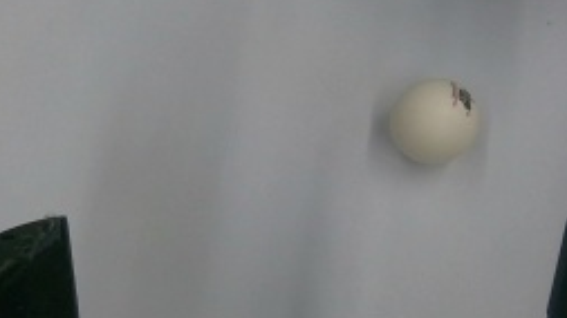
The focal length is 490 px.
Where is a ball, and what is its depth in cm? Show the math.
Pixel: (431, 122)
Edge pixels: (392, 142), (474, 101)
Size in the image = sqrt((474 - 392)^2 + (142 - 101)^2) = 92 px
True size ≈ 4.0 cm
Depth = focal length * true size / size in the image = 490 * 4.0 / 92 = 21.3 cm
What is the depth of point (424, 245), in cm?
24.4
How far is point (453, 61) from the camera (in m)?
0.260
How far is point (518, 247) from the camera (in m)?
0.235
